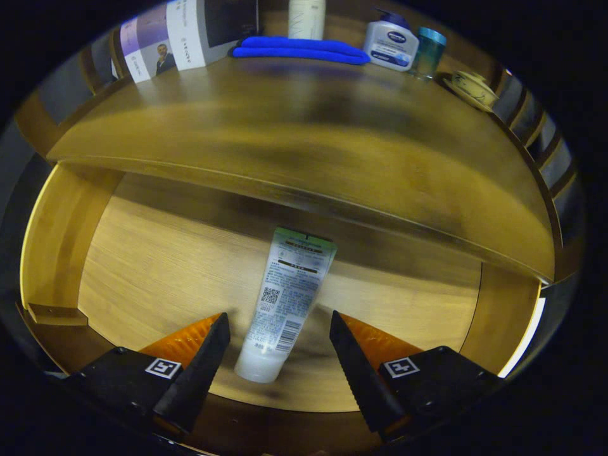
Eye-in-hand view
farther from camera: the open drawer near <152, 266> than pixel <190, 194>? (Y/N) N
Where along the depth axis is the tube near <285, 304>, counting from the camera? Approx. 15 cm
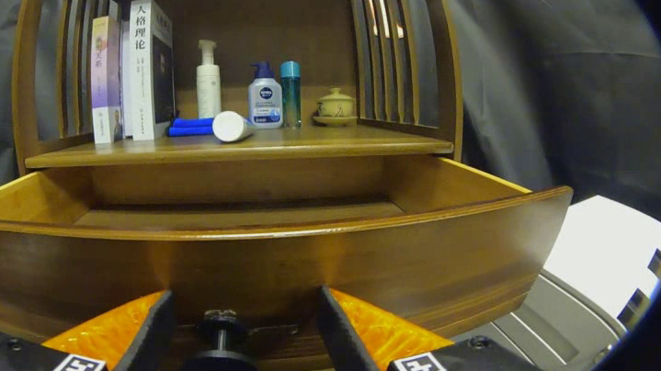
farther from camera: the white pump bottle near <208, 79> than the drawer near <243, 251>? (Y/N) Y
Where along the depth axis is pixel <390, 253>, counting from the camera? Approx. 15 cm
